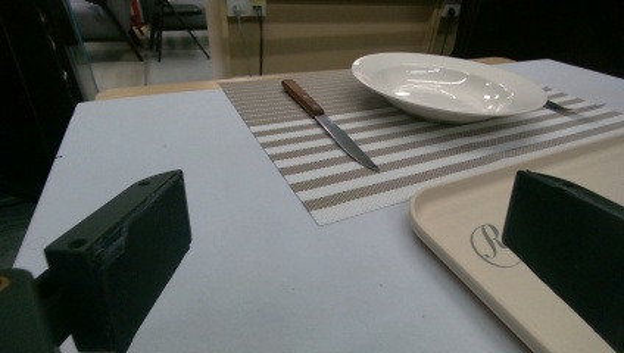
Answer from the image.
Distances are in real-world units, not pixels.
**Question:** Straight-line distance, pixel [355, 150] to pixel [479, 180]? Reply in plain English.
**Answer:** Pixel [479, 180] lies at a distance from pixel [355, 150] of about 4.0 inches.

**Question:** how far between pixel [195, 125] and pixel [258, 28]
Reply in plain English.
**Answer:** Between pixel [195, 125] and pixel [258, 28], the distance is 52.4 inches.

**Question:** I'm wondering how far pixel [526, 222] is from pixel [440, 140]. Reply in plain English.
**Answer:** The distance separating pixel [440, 140] and pixel [526, 222] is roughly 9.5 inches.

